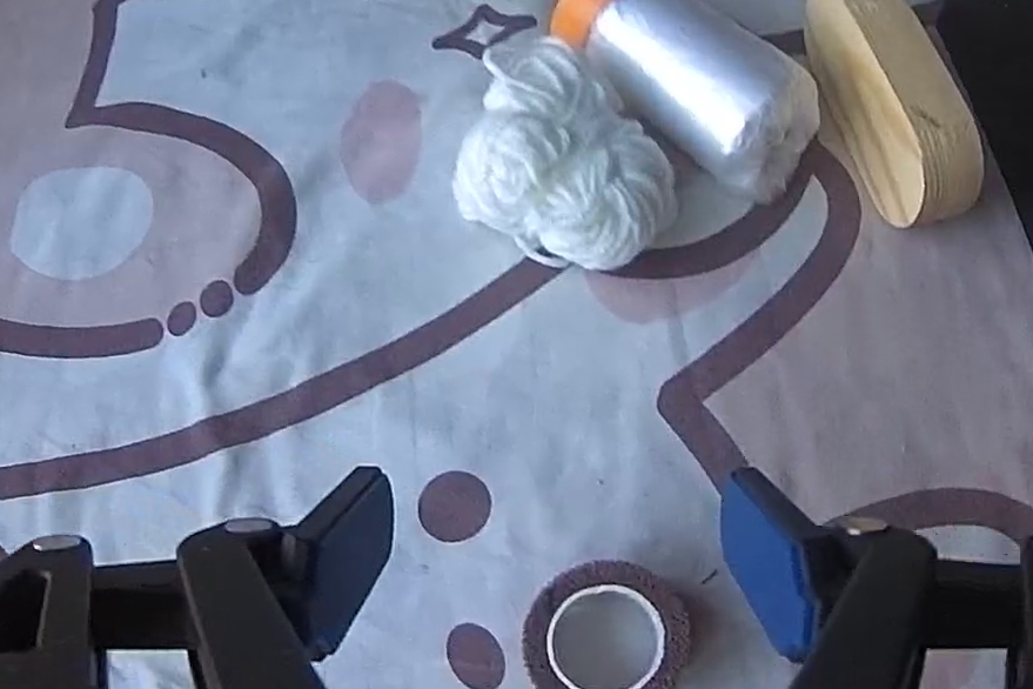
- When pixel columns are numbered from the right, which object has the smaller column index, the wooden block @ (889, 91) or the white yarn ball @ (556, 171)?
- the wooden block
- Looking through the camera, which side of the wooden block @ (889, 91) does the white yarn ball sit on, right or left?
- left
